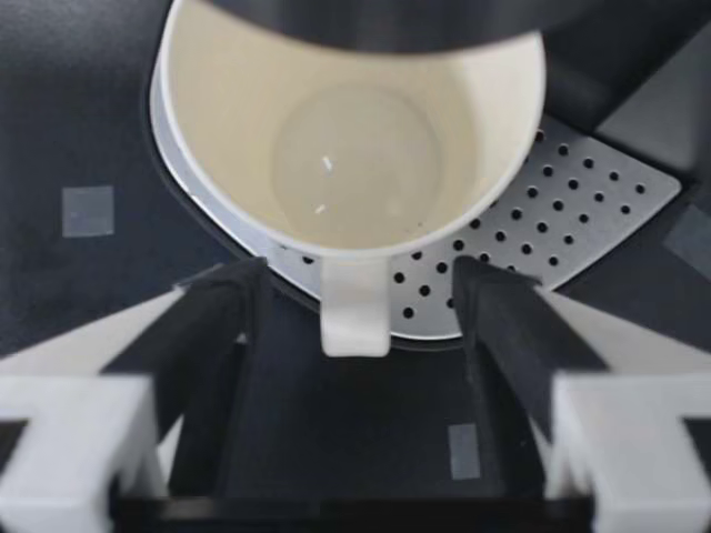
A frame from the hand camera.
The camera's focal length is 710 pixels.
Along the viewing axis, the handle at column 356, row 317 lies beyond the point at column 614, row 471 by 0.094 meters.
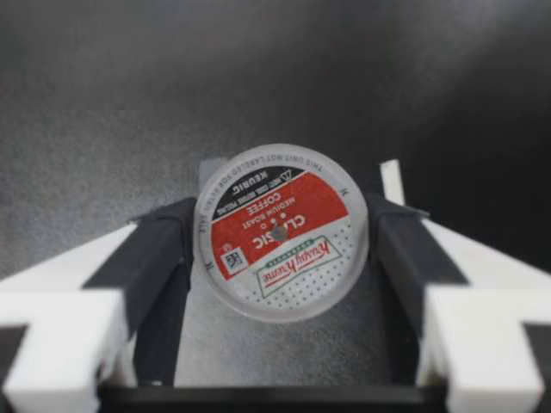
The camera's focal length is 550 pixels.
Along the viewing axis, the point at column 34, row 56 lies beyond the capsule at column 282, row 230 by 0.299 meters.
